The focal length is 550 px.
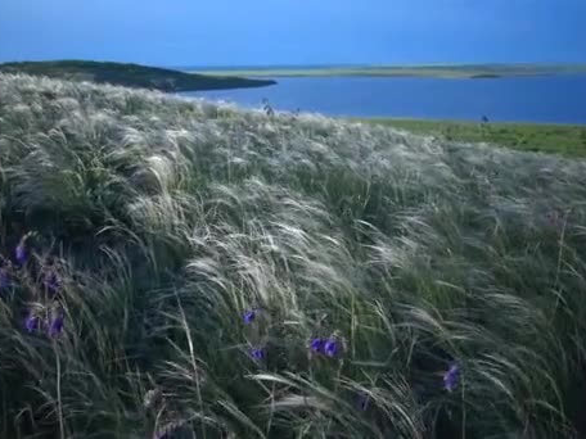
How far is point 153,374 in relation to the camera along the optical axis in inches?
96.2

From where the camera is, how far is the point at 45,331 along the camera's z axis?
2.48m

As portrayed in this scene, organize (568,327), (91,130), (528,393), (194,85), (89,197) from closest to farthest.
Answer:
(528,393), (568,327), (89,197), (91,130), (194,85)

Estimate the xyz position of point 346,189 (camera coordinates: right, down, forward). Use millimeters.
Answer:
(476, -271, 4983)

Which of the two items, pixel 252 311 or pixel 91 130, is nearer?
pixel 252 311

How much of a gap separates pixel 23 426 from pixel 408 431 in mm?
1490

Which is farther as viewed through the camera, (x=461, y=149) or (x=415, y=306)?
(x=461, y=149)

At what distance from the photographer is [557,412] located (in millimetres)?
2160

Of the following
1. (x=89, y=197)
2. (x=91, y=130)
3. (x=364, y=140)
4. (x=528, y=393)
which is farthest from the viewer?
(x=364, y=140)

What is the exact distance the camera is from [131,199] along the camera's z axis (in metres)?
4.26

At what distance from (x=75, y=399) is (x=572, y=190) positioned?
536cm

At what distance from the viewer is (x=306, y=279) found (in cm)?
293

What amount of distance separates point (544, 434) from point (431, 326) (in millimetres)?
699

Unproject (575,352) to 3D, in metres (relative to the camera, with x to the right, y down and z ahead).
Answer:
(1.30, 0.61, 2.61)

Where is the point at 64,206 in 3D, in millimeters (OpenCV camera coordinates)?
(-1738, -103, 4134)

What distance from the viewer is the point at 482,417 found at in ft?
7.33

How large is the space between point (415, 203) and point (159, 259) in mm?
2339

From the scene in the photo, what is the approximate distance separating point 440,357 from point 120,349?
58.0 inches

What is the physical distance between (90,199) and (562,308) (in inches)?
132

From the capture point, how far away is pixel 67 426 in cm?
208

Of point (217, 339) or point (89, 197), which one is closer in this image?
point (217, 339)

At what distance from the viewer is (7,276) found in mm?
2880

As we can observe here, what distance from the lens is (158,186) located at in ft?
15.0
